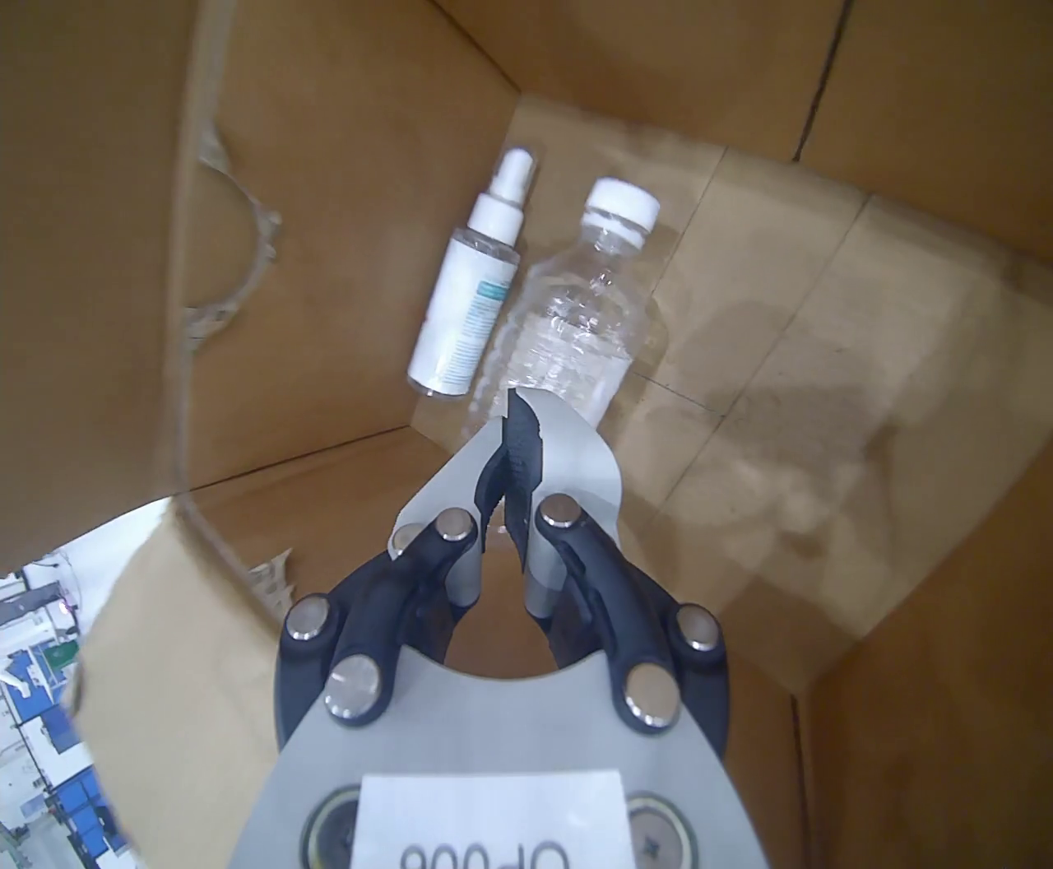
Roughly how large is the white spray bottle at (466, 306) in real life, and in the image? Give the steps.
Physical size: about 13.9 cm
Endpoints: (437, 394), (519, 148)
Size in pixels = sqrt((519 - 437)^2 + (394 - 148)^2) = 259 px
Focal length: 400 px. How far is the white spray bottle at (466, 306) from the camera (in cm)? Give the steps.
Depth = focal length * physical size / size in pixels = 400 * 13.9 / 259 = 21.5 cm
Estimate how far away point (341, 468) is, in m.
0.228
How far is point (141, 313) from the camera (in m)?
0.129
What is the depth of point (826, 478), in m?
0.175
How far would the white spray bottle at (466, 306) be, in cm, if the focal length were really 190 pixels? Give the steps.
Depth = focal length * physical size / size in pixels = 190 * 13.9 / 259 = 10.2 cm
